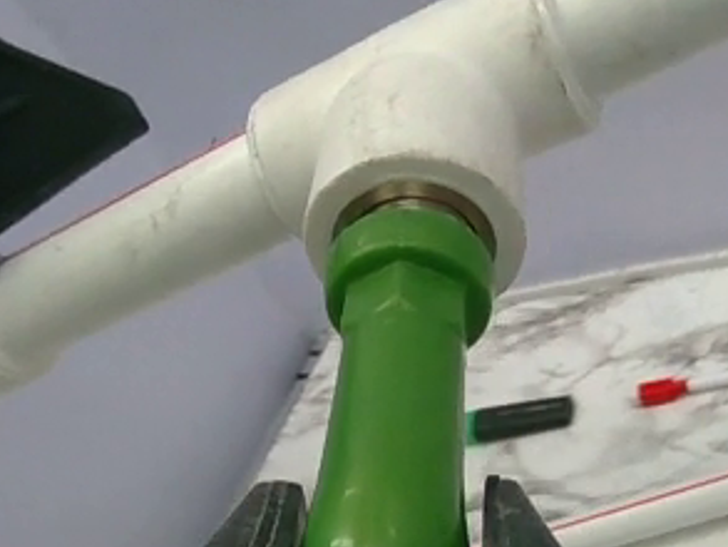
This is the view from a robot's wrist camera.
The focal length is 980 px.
The depth at the point at <301, 185> is 0.189 metres.
The depth at the point at <525, 339> is 0.758 metres.
The depth at the point at <597, 438> is 0.633 metres.
The depth at the point at <619, 543> is 0.547 metres.
The depth at the point at <438, 376> is 0.130 metres.
The depth at the point at <540, 409> is 0.669 metres.
The point at <301, 185> and the point at <525, 339> are 0.590 metres apart.
A string stretched from the point at <597, 438> to the point at <540, 409> would measure 0.050 metres.
